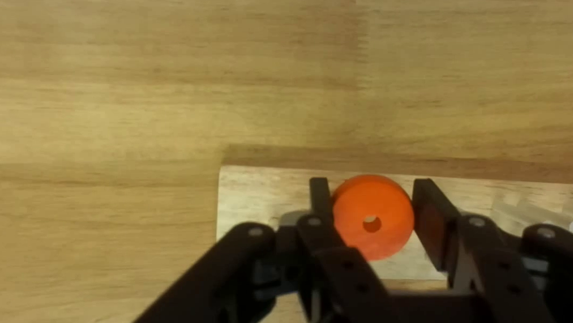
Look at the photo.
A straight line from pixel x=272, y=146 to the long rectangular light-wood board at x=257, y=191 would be 0.023 m long.
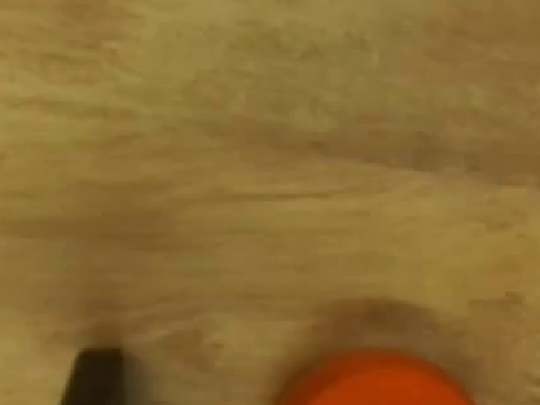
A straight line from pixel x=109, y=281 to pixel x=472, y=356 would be 0.063 m long.
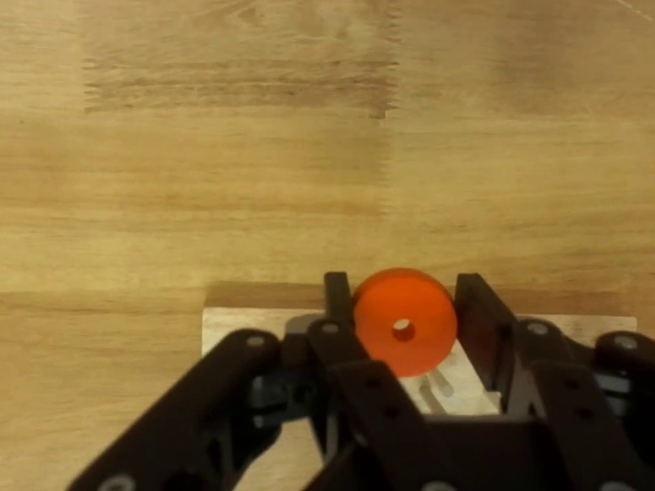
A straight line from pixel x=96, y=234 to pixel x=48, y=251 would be 0.022 m long.
